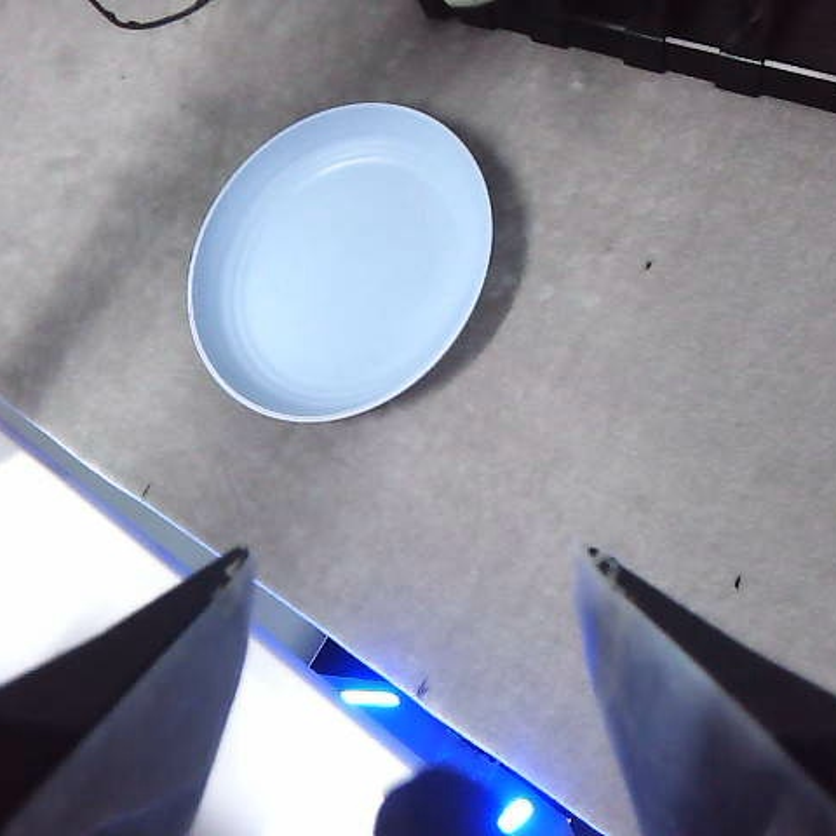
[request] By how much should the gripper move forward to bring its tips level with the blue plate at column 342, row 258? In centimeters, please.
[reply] 37.1 cm in the pointing direction.
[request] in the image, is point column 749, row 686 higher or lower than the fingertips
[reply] Point column 749, row 686 is lower in the image.
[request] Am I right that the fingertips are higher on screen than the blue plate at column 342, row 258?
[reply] No.
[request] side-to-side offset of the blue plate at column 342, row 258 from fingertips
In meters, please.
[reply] 0.052 m left, approximately.
